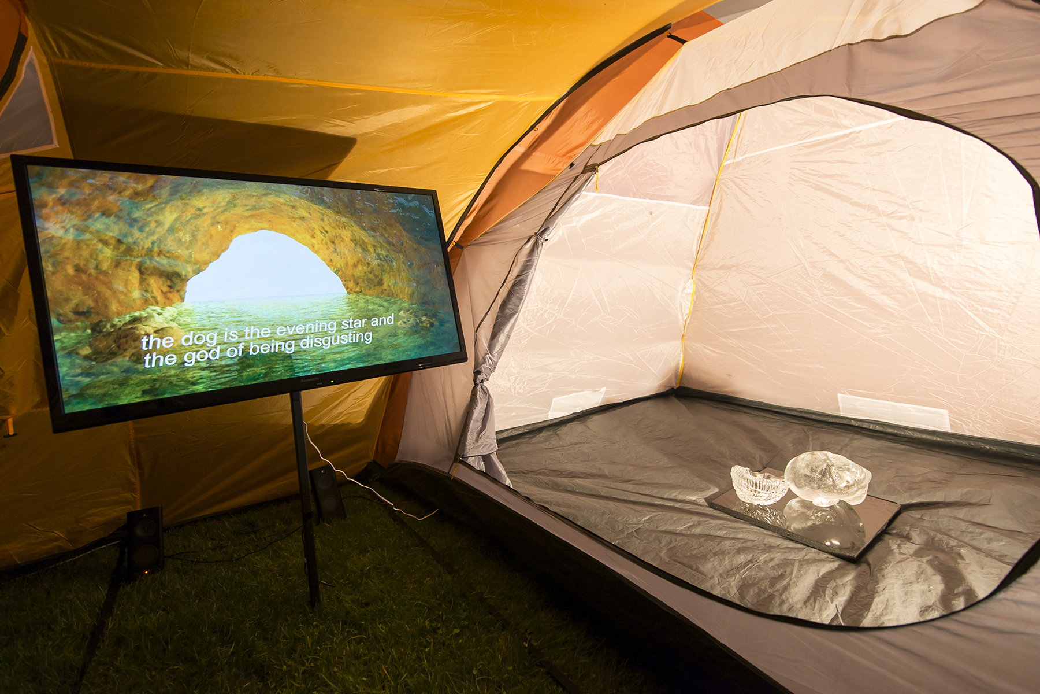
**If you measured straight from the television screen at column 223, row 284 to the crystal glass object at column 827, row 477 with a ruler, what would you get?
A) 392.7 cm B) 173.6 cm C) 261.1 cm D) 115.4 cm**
B

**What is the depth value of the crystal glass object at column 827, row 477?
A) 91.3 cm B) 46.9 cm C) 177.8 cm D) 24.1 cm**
C

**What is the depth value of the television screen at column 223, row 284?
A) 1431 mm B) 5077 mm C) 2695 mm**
A

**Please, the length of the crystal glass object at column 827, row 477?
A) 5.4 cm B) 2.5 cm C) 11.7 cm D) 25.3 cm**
D

